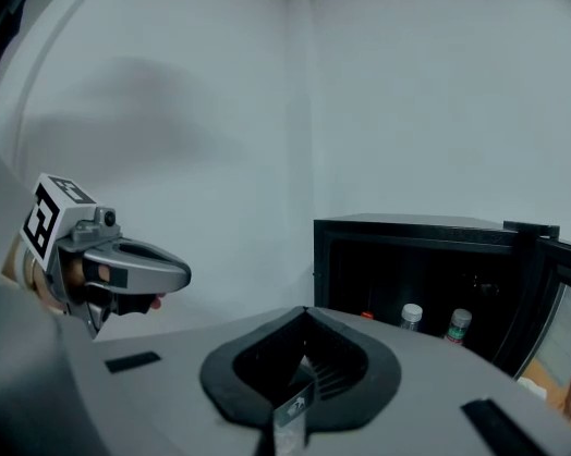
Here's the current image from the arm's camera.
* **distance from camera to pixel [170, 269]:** 14.4 centimeters
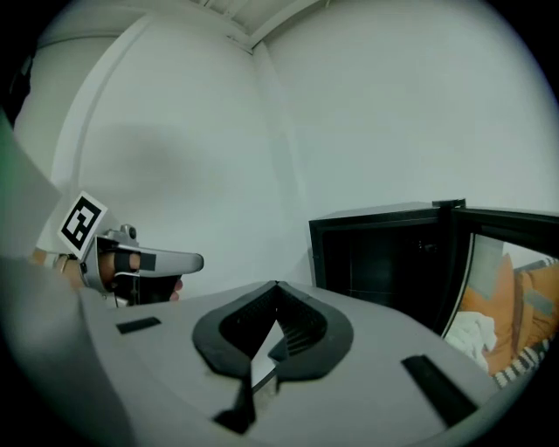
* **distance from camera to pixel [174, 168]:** 38.5 centimeters
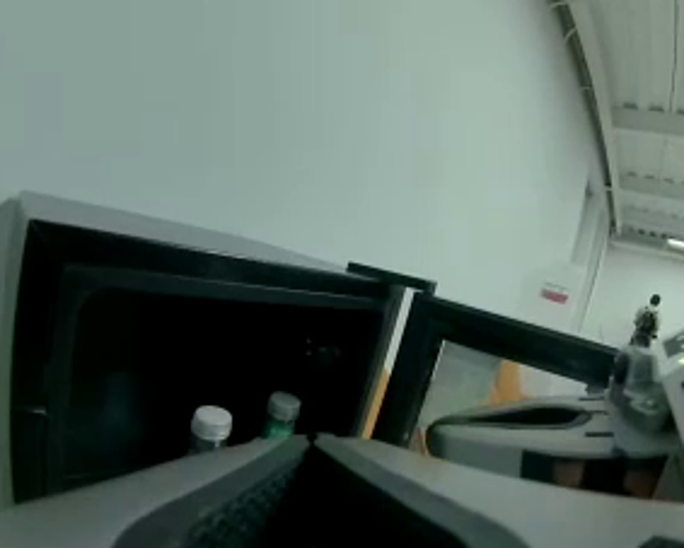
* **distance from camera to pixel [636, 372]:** 17.5 centimeters
